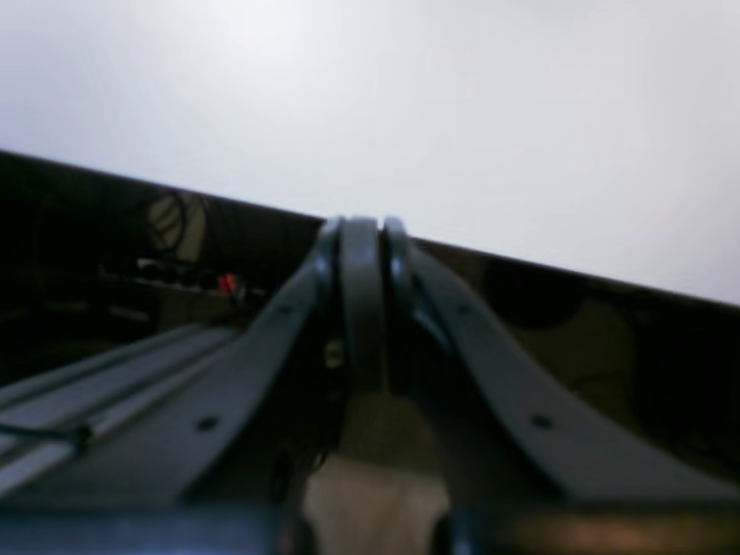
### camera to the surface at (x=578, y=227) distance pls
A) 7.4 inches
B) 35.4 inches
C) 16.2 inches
A

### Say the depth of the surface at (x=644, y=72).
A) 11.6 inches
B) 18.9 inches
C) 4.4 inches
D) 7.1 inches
D

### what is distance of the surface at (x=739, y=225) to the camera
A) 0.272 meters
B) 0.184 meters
B

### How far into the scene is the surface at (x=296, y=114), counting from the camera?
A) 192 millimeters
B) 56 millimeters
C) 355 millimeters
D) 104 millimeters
A

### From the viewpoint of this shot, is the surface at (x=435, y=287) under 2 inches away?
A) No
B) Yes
A

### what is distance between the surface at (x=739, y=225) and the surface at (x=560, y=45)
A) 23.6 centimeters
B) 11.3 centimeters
B

